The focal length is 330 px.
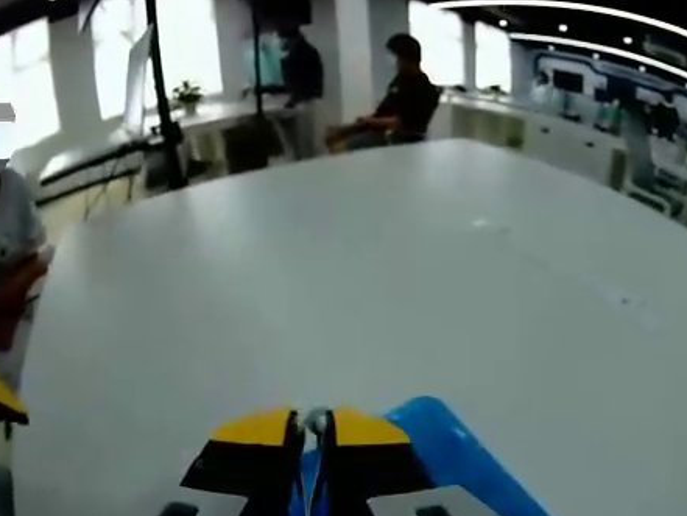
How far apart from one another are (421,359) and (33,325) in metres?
0.405

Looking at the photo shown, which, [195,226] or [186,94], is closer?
[195,226]

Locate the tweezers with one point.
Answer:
(307, 474)

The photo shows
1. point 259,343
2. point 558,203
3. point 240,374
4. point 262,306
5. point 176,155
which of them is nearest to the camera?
point 240,374

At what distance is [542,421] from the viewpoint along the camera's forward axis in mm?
185

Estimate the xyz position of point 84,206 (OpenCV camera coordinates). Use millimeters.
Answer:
(-2513, -494, 2477)

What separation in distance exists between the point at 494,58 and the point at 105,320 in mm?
6409

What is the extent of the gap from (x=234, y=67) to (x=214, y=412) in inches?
158.93

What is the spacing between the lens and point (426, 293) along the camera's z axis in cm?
31.8

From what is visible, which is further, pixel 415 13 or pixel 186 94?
pixel 415 13

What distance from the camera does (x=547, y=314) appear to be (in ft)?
0.930

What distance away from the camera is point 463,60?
4.388m

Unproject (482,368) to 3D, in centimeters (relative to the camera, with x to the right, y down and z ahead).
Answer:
(11.1, 8.7, 23.5)

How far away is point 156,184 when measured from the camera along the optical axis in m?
1.823

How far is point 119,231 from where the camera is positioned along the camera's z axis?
0.443 m

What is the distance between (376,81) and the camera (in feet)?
10.493

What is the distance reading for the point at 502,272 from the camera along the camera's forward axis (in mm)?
349

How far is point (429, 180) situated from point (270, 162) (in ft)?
5.787
